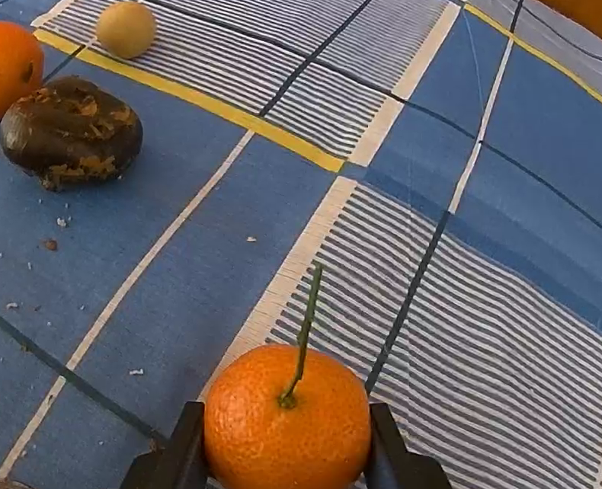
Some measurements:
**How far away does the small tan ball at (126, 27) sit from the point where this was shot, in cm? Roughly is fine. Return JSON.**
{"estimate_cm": 17}

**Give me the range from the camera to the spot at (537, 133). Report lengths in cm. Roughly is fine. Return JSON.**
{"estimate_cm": 20}

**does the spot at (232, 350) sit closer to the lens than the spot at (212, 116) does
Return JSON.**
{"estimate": true}

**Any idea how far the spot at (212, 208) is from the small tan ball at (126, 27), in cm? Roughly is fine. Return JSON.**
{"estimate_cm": 9}

